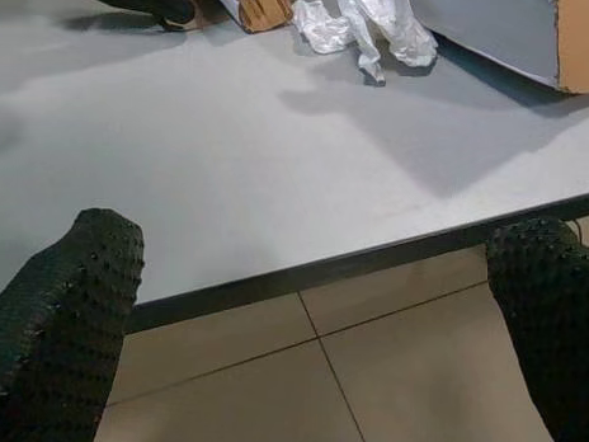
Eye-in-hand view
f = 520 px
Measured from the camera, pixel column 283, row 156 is 8.1 in away.
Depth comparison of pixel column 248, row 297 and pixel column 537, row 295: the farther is pixel column 248, row 297.
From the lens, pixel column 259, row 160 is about 8.1 in away.
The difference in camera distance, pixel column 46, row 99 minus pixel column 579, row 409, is 5.9 in.
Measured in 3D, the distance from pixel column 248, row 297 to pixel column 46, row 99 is 5.3 in.
